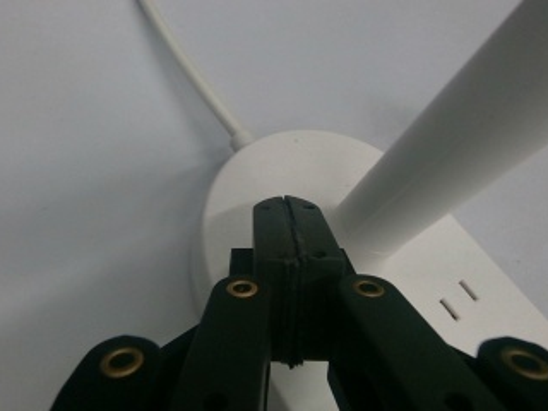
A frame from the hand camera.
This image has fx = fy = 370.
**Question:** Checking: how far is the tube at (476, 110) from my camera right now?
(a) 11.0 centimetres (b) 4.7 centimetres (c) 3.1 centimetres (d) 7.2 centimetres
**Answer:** d

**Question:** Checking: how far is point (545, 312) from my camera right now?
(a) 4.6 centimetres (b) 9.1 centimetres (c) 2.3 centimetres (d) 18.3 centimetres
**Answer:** d

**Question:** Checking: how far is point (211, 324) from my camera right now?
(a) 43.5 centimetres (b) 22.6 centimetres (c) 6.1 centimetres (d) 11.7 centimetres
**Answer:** c

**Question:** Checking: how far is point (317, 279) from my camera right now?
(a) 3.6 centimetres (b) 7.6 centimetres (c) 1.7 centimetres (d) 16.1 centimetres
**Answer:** b

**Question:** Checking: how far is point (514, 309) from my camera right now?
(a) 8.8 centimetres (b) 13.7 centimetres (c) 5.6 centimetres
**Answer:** b

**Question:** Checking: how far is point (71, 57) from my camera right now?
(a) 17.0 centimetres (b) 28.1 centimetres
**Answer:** a

